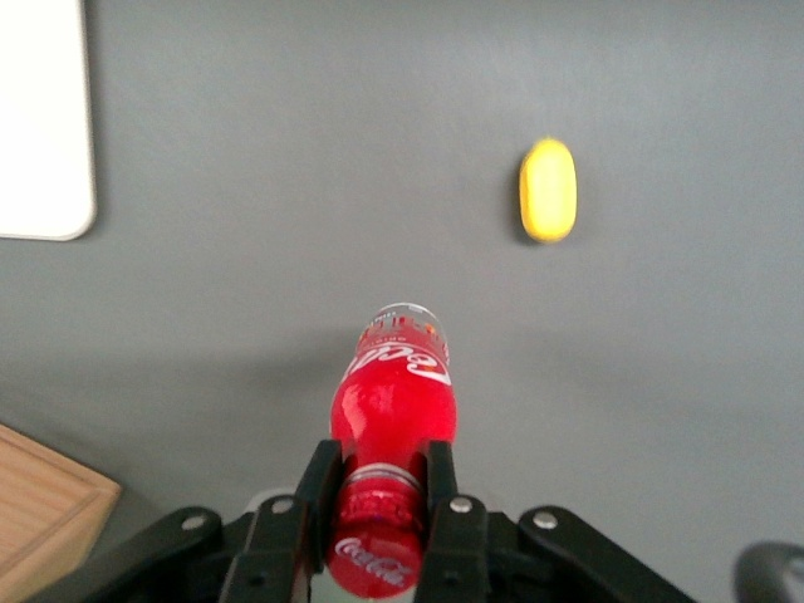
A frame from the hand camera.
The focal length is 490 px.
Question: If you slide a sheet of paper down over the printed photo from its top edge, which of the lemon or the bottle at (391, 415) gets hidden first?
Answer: The lemon.

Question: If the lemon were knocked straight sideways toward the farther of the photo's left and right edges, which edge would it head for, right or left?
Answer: Left.

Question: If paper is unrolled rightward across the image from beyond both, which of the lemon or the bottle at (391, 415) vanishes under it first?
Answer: The bottle.

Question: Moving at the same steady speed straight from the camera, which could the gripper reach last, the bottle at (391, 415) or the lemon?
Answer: The lemon.

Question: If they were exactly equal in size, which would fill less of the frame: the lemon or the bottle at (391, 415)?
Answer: The lemon.

